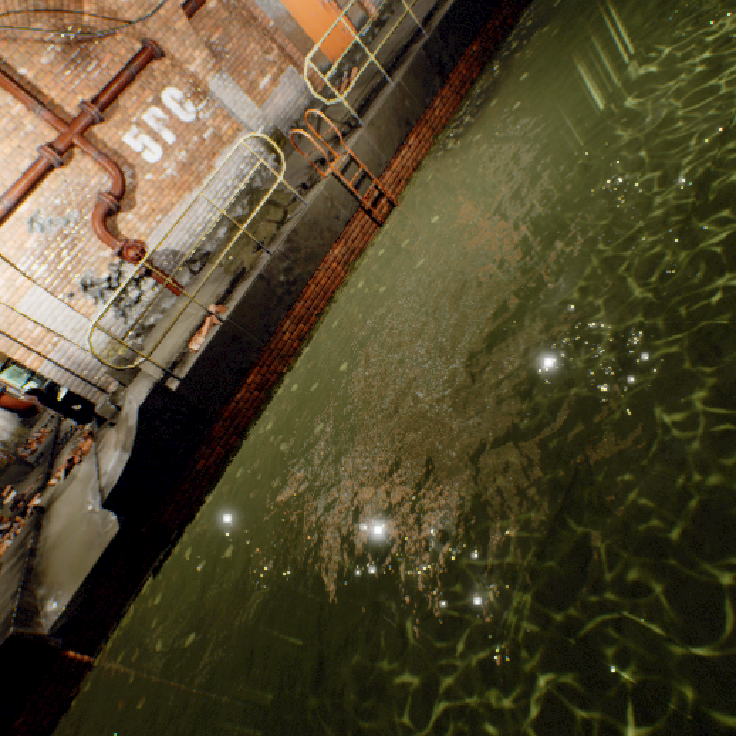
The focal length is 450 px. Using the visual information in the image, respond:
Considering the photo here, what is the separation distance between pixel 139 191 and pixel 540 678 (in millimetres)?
9470

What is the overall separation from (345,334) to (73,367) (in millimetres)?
4514

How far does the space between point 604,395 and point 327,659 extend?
619 centimetres

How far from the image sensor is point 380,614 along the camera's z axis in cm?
759

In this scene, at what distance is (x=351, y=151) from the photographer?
23.6 ft

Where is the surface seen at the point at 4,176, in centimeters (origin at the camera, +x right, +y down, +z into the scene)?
(-557, -294, 657)

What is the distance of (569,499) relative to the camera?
23.2 ft

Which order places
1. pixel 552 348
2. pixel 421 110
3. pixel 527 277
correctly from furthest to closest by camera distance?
pixel 527 277 > pixel 552 348 > pixel 421 110

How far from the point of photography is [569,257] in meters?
9.35

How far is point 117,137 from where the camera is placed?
24.0ft

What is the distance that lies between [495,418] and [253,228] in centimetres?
553

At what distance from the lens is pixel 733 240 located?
25.4 ft

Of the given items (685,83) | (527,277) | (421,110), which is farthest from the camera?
(685,83)

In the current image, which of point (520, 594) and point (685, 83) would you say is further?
point (685, 83)

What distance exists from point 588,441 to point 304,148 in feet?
23.9

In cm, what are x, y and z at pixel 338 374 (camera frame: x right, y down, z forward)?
(-49, 9, 751)

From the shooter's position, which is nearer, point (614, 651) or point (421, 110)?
point (614, 651)

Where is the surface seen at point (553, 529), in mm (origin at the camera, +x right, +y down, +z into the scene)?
(2727, 2371, 6993)

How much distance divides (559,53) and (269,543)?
37.4 ft

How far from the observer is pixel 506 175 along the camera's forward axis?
922 cm

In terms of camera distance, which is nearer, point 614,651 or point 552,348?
point 614,651

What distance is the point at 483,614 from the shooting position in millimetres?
6852

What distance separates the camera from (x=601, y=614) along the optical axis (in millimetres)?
5997
